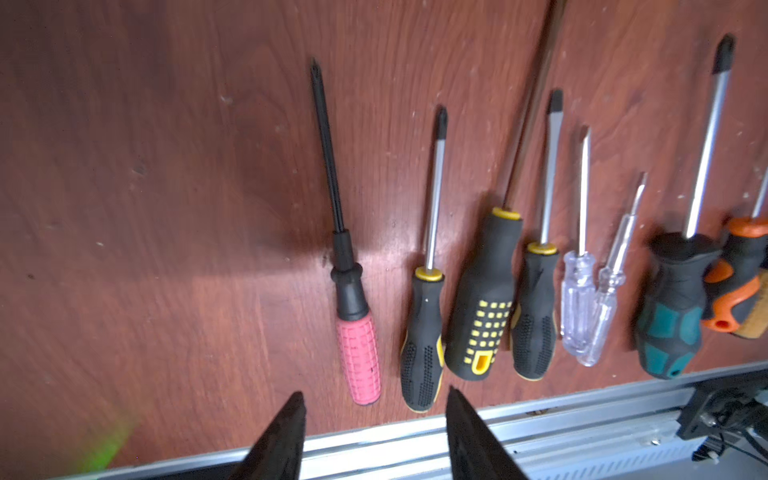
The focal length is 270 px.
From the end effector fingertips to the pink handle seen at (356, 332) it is 4.7 cm.
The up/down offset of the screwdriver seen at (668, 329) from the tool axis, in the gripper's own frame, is 4.1 cm down.
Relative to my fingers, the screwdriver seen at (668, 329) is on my right.
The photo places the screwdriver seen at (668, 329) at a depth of 18.1 cm.
